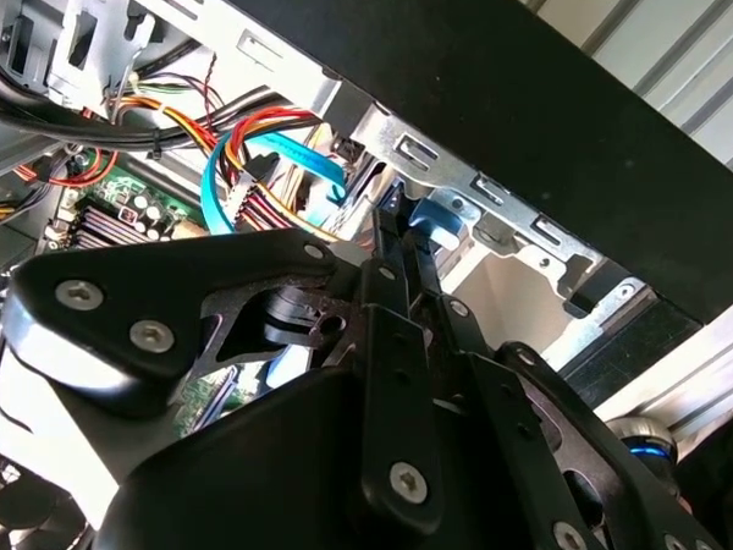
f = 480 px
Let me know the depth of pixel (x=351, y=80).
about 4.6 inches
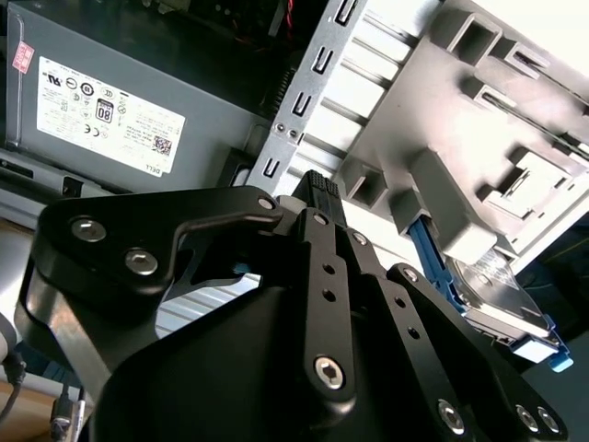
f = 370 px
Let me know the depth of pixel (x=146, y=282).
about 2.7 inches
